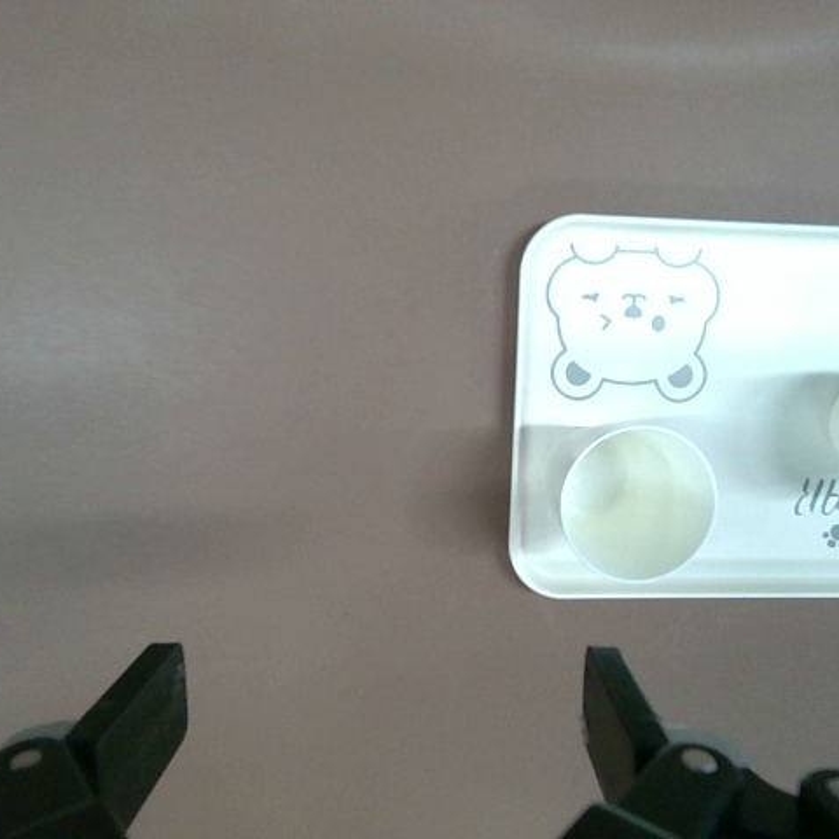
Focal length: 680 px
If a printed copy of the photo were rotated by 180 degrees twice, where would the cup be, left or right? Right
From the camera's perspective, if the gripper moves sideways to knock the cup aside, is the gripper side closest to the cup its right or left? Right
